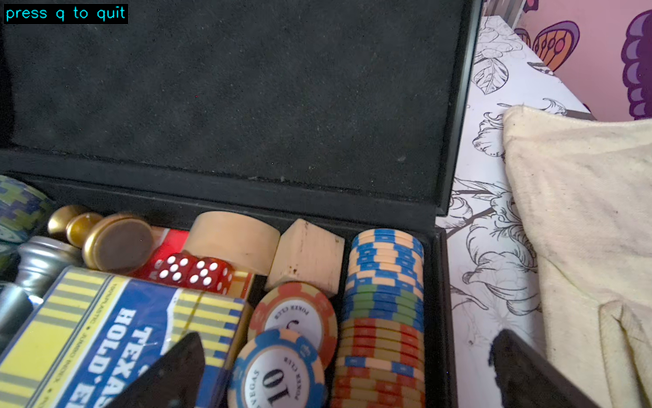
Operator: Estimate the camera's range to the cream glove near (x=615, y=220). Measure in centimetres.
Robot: The cream glove near (x=615, y=220) lies at roughly 17.2 cm from the camera.
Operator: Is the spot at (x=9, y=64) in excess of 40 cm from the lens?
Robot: No
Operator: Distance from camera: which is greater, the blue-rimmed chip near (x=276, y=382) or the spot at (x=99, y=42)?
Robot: Comparing how far the blue-rimmed chip near (x=276, y=382) and the spot at (x=99, y=42) are from the camera, the farther is the spot at (x=99, y=42).
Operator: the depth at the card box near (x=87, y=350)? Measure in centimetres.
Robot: Seen from the camera, the card box near (x=87, y=350) lies at a depth of 13.1 cm.
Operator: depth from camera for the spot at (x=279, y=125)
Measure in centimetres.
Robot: The image puts the spot at (x=279, y=125) at a depth of 18.0 cm.
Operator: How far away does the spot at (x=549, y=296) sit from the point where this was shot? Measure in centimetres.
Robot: The distance from the camera to the spot at (x=549, y=296) is 15.5 cm.
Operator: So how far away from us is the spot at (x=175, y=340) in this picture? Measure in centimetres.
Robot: Looking through the camera, the spot at (x=175, y=340) is about 13.1 cm away.
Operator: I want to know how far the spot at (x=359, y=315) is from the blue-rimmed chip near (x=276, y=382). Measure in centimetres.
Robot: The straight-line distance between the spot at (x=359, y=315) and the blue-rimmed chip near (x=276, y=382) is 4.2 cm.
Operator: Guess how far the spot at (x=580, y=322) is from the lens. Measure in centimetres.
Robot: The depth of the spot at (x=580, y=322) is 14.6 cm.
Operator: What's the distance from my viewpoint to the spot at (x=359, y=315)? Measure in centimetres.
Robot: Along the camera's viewing axis, the spot at (x=359, y=315) is 13.3 cm out.
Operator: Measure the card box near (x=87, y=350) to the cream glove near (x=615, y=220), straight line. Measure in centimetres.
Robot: distance from the card box near (x=87, y=350) to the cream glove near (x=615, y=220) is roughly 28.6 cm
